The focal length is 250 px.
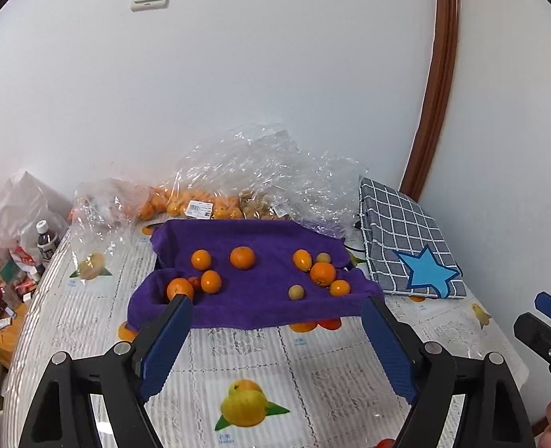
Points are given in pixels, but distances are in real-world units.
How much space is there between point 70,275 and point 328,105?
0.687m

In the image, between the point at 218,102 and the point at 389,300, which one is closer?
the point at 389,300

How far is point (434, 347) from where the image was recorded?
2.67 inches

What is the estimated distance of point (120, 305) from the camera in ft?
1.008

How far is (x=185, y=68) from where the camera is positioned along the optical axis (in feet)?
1.469

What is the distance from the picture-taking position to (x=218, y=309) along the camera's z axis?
0.303 metres

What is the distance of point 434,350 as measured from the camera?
0.218 feet

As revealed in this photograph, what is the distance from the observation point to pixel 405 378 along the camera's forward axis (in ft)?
0.208

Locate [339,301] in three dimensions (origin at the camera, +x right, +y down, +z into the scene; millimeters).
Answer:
(96, 116, 348)

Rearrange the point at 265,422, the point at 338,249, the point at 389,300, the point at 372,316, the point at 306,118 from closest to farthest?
the point at 372,316
the point at 265,422
the point at 389,300
the point at 338,249
the point at 306,118

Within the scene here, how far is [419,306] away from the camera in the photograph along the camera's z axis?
15.27 inches

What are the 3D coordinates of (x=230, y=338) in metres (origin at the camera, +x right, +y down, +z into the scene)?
(-0.062, 0.154, 0.306)

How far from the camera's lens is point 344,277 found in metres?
0.418

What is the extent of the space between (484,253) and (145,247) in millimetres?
810

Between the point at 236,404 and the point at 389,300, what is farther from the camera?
the point at 389,300

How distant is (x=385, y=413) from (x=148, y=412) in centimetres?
28.9

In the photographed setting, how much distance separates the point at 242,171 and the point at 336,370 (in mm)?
450

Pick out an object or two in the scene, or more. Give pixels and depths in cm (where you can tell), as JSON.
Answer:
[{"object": "purple towel", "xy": [257, 302]}, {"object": "counter", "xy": [313, 374], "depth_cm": 27.4}, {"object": "small oranges", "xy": [242, 258], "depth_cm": 40.5}]
